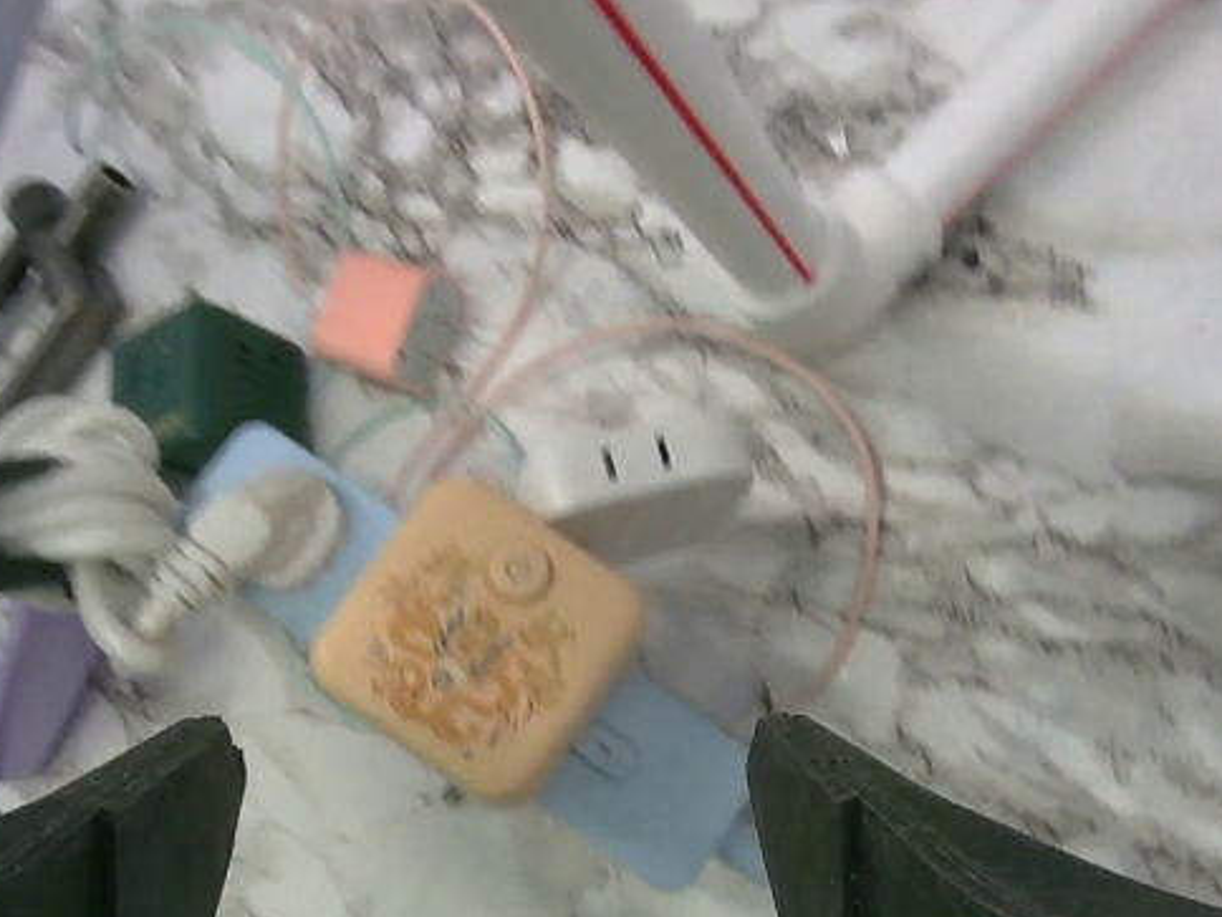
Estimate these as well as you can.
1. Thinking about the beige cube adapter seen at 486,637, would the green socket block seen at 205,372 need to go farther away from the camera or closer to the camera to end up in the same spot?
Closer
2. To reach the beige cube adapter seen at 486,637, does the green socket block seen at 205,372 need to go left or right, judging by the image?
Right
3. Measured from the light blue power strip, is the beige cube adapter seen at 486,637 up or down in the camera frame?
Up
